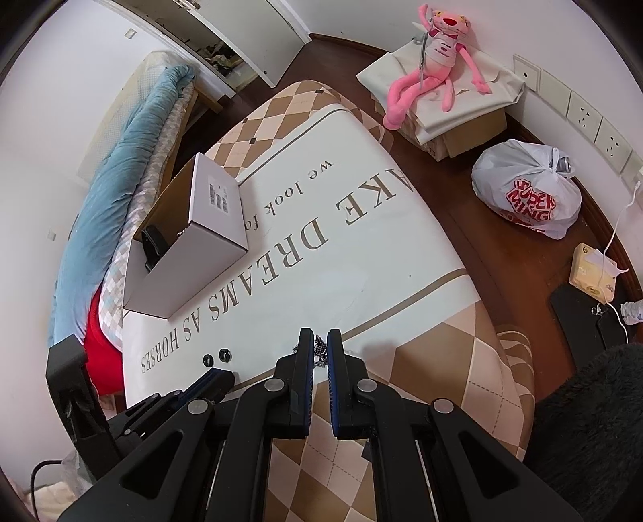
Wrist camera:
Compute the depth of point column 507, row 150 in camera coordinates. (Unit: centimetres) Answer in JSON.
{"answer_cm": 40.0}
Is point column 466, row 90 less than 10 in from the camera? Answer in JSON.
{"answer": false}
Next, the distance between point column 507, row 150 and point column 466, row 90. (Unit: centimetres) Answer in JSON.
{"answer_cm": 19.6}
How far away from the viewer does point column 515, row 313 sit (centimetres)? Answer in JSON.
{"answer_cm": 43.9}
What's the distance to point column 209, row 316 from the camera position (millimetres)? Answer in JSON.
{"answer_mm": 246}
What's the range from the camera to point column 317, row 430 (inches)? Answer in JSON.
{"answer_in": 6.0}
